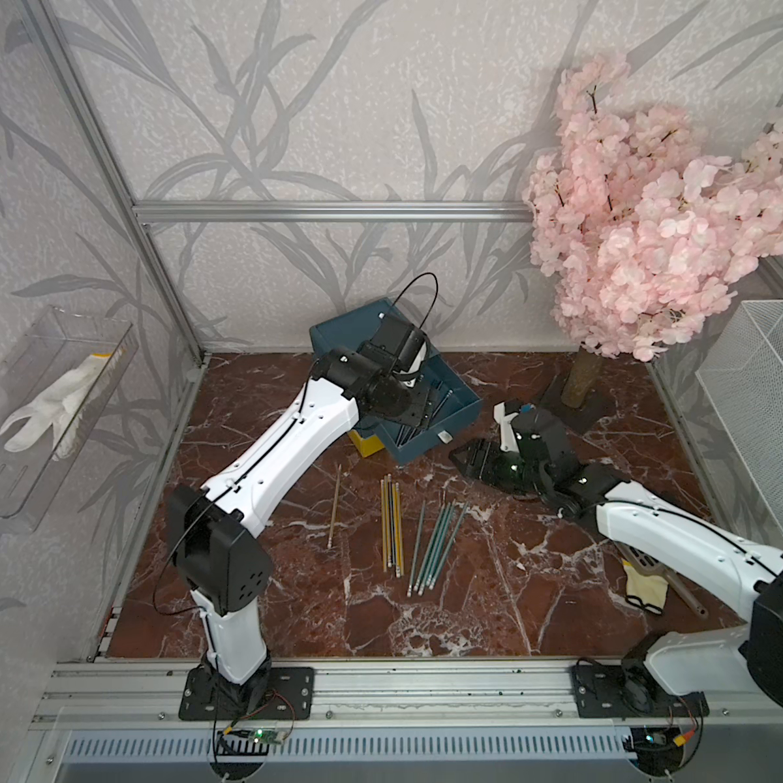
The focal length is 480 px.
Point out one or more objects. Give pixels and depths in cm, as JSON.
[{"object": "pink artificial blossom tree", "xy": [640, 236], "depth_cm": 62.7}, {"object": "white work glove", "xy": [63, 408], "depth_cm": 64.9}]
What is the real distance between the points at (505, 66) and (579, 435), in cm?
72.7
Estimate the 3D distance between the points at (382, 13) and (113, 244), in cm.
63.8
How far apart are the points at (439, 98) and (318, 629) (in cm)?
93.4
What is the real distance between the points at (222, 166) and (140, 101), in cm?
15.5
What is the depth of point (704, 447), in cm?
108.8
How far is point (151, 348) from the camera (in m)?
1.073
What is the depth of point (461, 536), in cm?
92.1
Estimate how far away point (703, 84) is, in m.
0.813
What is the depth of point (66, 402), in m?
0.648
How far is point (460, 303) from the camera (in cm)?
116.4
